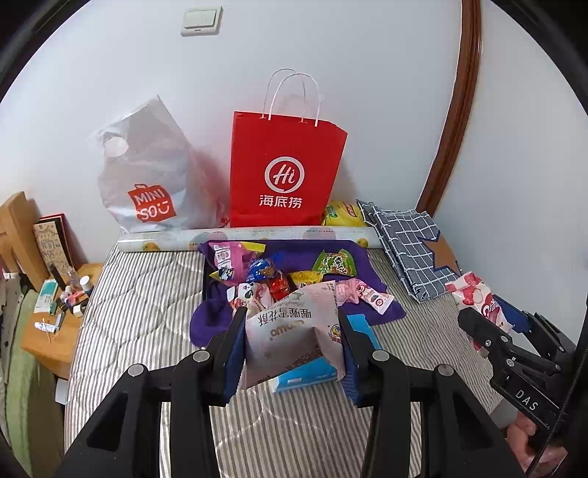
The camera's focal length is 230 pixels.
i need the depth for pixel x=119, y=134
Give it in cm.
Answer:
Approximately 24 cm
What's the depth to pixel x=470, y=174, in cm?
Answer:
Approximately 53 cm
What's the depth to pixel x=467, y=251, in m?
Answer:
Approximately 0.58 m
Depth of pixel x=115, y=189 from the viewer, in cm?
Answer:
Approximately 34 cm
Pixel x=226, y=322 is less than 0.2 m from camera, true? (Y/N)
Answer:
N
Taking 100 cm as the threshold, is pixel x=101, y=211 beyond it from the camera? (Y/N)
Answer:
N
